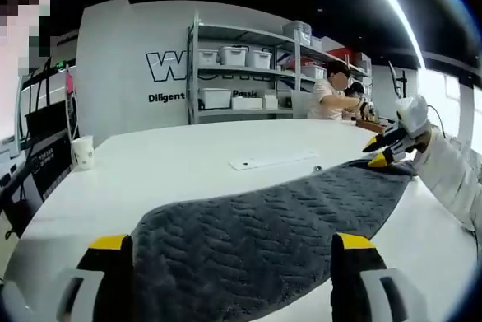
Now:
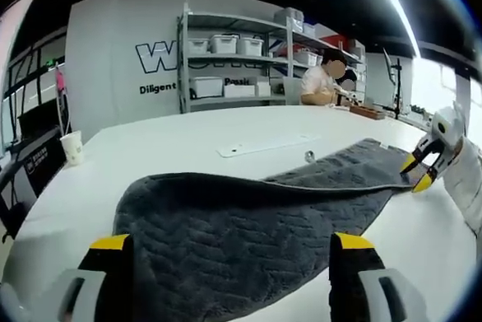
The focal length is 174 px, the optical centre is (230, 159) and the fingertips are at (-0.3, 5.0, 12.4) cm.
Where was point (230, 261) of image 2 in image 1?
[247, 267]
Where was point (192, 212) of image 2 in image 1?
[210, 222]
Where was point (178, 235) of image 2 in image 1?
[196, 244]
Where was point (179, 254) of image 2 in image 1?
[198, 260]
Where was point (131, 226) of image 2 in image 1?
[150, 234]
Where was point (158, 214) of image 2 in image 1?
[176, 224]
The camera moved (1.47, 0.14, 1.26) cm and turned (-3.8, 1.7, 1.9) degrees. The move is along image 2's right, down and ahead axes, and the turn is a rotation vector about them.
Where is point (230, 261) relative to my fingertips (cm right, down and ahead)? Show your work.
Match in image 1: (247, 267)
Lens distortion: too large to triangulate
Depth ~ 13.6 cm
Right of the camera ~ 0.1 cm
Down from the camera ~ 9.0 cm
Offset = (right, down, depth) - fingertips = (0.1, 9.0, 13.6) - (-0.3, 5.0, 12.4) = (0.4, 4.0, 1.2) cm
Between the fingers? no
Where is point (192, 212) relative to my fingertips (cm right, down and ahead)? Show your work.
Match in image 1: (210, 222)
Lens distortion: small
Without the rotation = (210, 222) rotated by (3.8, -1.7, -1.9) degrees = (207, 210)
Disparity in x = 207 - 192 = 15 px
Pixels from centre = 207 - 230 = -23 px
Depth = (focal length * move right - pixels from centre * move ahead) / disparity = (174 * 1.47 - (-23) * 1.26) / 15 = (255.78 - (-28.98)) / 15 = 284.76 / 15 = 19.0 cm
Right of the camera ~ -4.3 cm
Down from the camera ~ 6.1 cm
Offset = (right, down, depth) - fingertips = (-4.3, 6.1, 19.0) - (-0.3, 5.0, 12.4) = (-4.0, 1.1, 6.6) cm
Between the fingers? no
